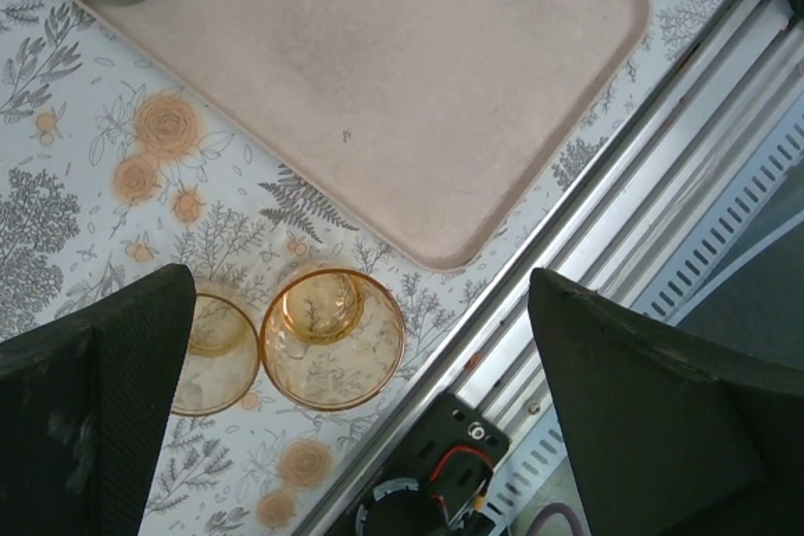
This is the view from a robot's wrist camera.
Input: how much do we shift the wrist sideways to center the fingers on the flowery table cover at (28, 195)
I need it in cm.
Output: left by 22.1 cm
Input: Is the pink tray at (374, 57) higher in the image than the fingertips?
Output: yep
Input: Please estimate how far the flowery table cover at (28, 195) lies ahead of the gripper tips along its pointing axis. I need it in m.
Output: approximately 0.155 m
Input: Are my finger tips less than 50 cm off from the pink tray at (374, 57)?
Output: yep
